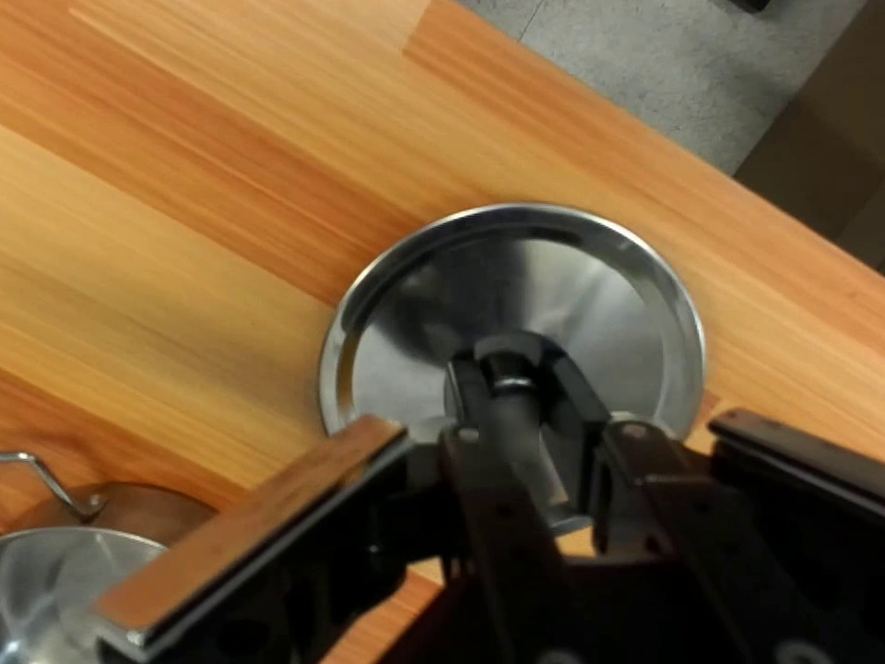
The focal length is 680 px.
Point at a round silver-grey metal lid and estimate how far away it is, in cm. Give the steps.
Location: (554, 286)
Endpoints: (331, 323), (699, 319)
Size in the image = √((699 − 331)² + (323 − 319)²) = 368 px
Real size ≈ 9.0 cm
Depth = focal length × real size ÷ size in the image = 680 × 9.0 ÷ 368 = 16.6 cm
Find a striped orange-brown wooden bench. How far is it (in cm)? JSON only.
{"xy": [121, 221], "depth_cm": 16.4}
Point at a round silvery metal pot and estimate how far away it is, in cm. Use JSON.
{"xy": [15, 591], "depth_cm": 16.7}
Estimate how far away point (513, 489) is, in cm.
10.3
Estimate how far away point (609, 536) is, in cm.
11.3
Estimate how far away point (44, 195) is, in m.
0.162
